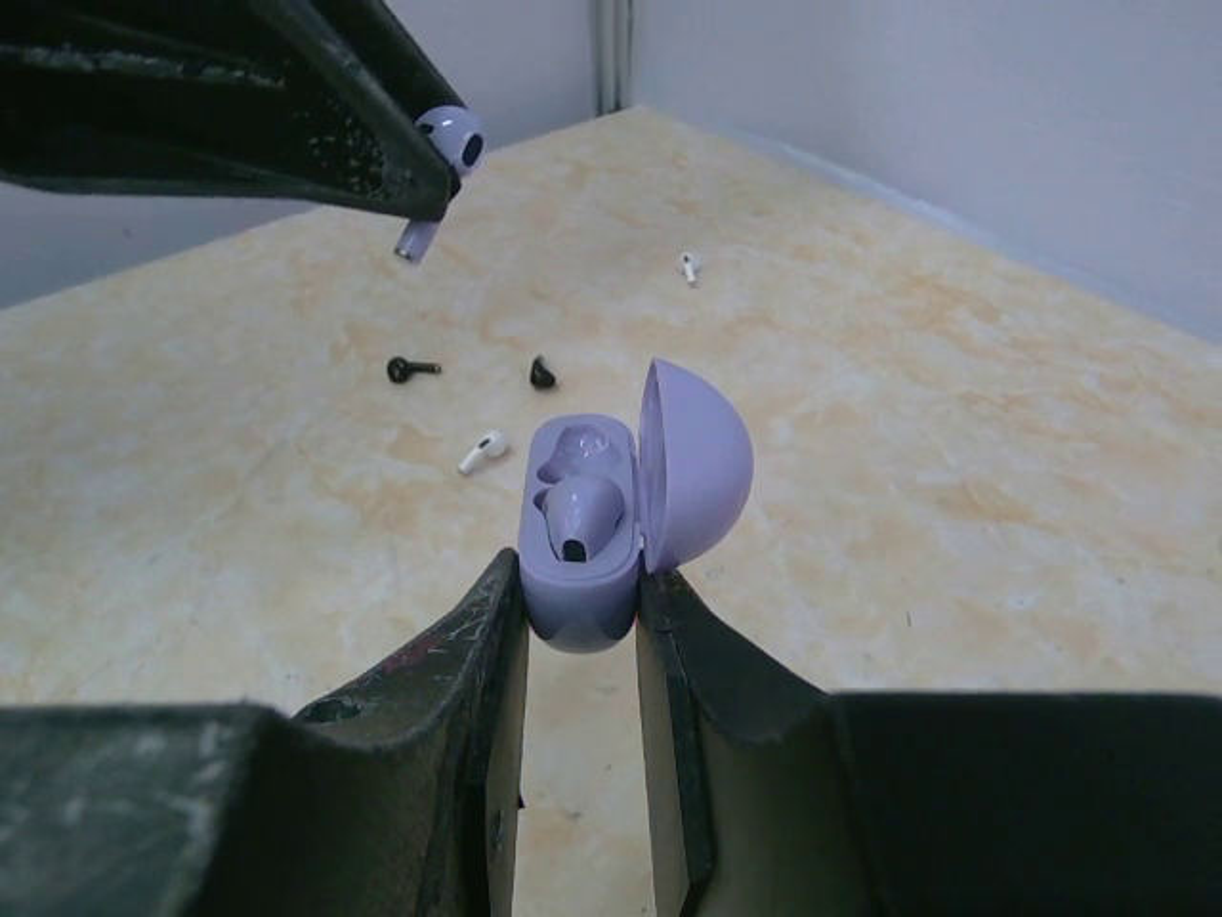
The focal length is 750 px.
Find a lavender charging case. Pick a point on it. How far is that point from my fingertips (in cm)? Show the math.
Where the fingertips would meet: pixel (592, 566), depth ~ 14.9 cm
Lavender charging case: pixel (608, 511), depth ~ 12.4 cm
Ahead = object depth - fingertip depth = 12.4 - 14.9 = -2.5 cm
Right of the fingertips ~ 0.3 cm
Down from the fingertips ~ -1.3 cm
Distance = sqrt(ahead**2 + right**2 + down**2) = sqrt((-2.5)**2 + 0.3**2 + (-1.3)**2) = 2.8 cm
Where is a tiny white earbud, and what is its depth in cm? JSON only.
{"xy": [493, 444], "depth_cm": 41.8}
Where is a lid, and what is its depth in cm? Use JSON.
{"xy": [697, 463], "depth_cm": 11.6}
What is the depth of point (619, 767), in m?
0.297
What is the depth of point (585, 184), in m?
0.676
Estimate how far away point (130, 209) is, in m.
0.616
